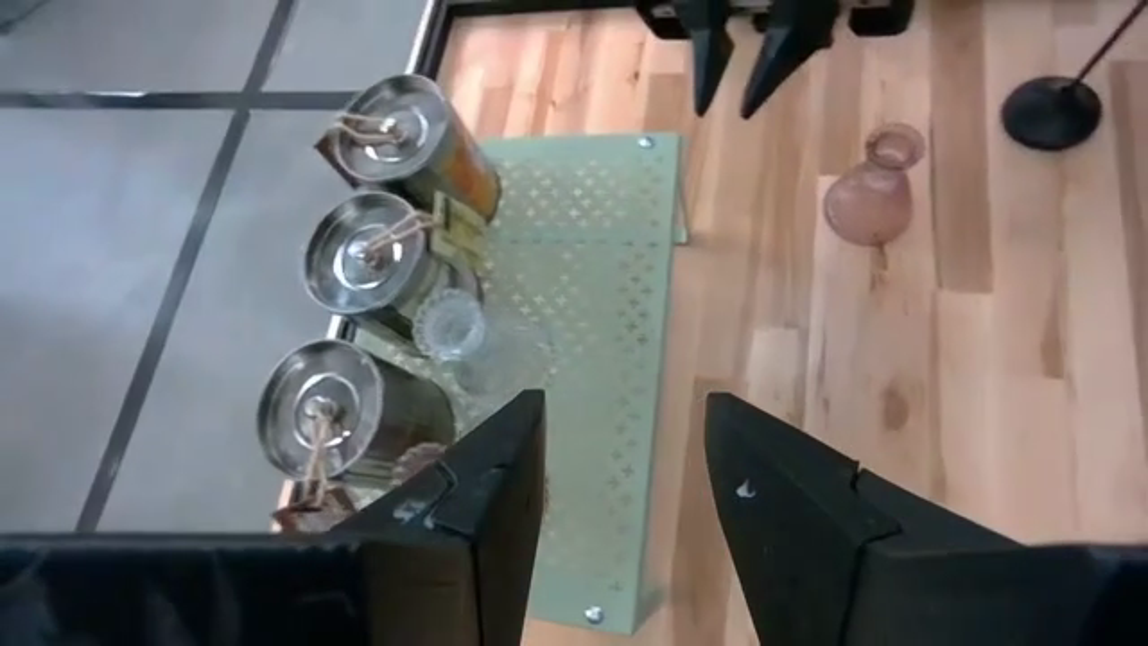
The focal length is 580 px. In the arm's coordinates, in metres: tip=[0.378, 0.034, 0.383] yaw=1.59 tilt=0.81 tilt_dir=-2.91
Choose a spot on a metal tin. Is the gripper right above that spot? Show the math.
Metal tin: at (388, 406)
Going straight down, the gripper lands at: (703, 559)
Offset right in the image ≈ -0.146 m
Offset up in the image ≈ 0.063 m
Image right, in the arm's axes = (cos(yaw), sin(yaw)) = (cos(1.59), sin(1.59)) = (-0.019, 1.000)
Image up, in the arm's axes = (-sin(yaw), cos(yaw)) = (-1.000, -0.019)
Move = offset right × image right + offset up × image up = -0.146 × (-0.019, 1.000) + 0.063 × (-1.000, -0.019) = (-0.060, -0.147) m
Target = tip + move = (0.378, 0.034) + (-0.060, -0.147) = (0.318, -0.113) m
Length of the move = √((-0.060)² + (-0.147)²) = 0.159 m
Lined up (within 0.02 m)? 0.159 ≥ 0.02, so no
